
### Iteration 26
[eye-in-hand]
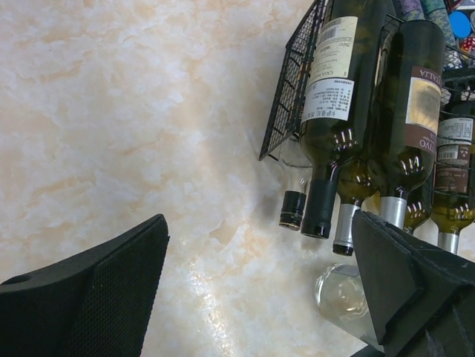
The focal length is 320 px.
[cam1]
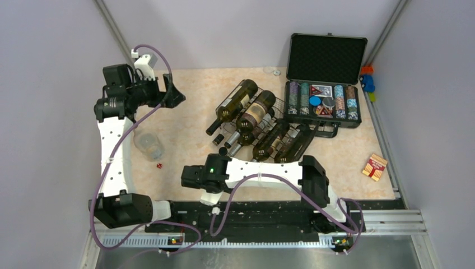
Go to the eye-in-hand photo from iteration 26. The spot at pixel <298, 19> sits 535 mm from the camera.

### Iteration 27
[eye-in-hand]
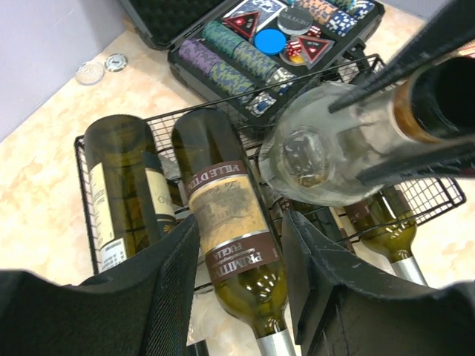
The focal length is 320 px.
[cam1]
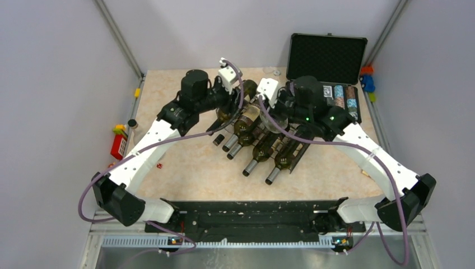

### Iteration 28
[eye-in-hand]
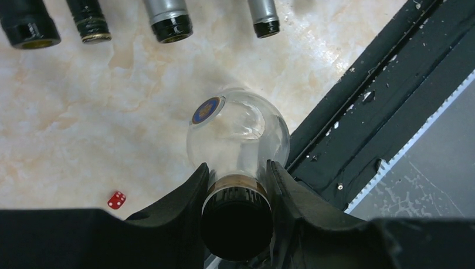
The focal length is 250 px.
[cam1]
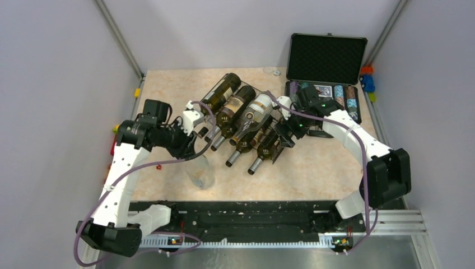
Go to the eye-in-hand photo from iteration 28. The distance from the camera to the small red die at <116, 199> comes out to 352 mm.
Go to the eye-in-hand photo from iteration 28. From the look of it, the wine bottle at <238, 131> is 182 mm from the camera.
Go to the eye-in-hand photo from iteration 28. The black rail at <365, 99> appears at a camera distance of 375 mm.
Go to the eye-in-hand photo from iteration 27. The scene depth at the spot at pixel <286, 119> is 229 mm.
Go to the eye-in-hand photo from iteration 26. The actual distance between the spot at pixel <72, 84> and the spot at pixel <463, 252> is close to 680 mm.
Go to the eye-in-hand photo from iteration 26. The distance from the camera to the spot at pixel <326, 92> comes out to 328 mm.
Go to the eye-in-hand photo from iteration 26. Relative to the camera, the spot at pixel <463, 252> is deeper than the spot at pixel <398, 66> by 172 mm.
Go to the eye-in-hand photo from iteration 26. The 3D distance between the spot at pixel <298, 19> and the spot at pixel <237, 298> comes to 456 mm.
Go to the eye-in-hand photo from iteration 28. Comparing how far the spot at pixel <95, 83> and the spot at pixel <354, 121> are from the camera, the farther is the spot at pixel <354, 121>.
